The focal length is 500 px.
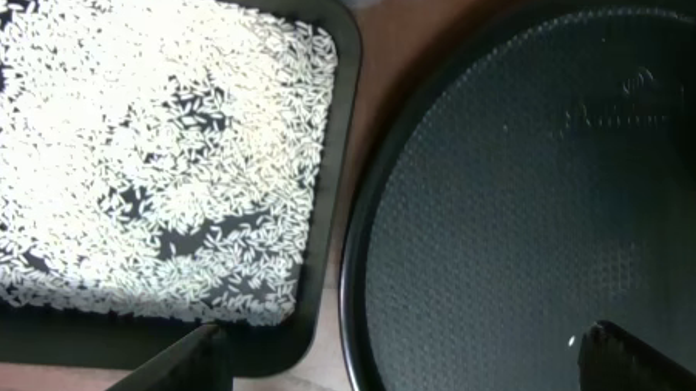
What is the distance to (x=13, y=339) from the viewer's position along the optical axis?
0.266m

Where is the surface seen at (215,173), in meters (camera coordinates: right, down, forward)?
(-0.068, -0.012, 0.272)

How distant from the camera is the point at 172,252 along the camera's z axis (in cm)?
27.7

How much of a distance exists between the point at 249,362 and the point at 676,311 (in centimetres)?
27.2

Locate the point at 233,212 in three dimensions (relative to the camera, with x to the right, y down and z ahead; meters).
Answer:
(-0.059, 0.009, 0.276)

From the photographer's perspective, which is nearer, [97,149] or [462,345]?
[97,149]

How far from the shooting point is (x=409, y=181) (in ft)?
0.916

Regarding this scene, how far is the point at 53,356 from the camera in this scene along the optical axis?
0.264m

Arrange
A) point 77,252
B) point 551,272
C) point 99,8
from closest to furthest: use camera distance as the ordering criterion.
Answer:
1. point 99,8
2. point 77,252
3. point 551,272

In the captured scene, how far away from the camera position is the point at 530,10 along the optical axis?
26.1 cm

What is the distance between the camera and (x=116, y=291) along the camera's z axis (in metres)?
0.278

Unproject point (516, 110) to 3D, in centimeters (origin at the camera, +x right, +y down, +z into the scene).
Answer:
(9.7, -4.9, 27.8)

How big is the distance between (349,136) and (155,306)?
5.38 inches

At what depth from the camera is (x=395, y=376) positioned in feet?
0.988

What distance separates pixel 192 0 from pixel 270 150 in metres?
0.083

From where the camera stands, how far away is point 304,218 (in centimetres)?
28.0

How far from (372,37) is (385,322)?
0.161 metres

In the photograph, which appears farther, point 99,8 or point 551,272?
point 551,272

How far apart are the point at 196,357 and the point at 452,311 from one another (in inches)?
9.01

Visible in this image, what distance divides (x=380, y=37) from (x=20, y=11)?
172 mm

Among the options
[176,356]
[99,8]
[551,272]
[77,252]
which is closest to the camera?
[176,356]

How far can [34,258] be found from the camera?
10.68 inches

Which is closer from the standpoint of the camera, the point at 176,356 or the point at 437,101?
the point at 176,356
